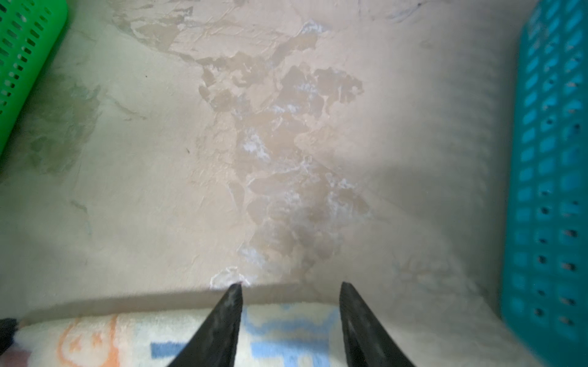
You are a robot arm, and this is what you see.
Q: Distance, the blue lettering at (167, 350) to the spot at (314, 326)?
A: About 9.3 centimetres.
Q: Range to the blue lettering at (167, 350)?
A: The camera is 12.8 centimetres from the blue lettering at (167, 350).
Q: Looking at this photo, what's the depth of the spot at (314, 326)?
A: The depth is 12.6 centimetres.
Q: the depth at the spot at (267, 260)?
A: Approximately 13.8 centimetres.
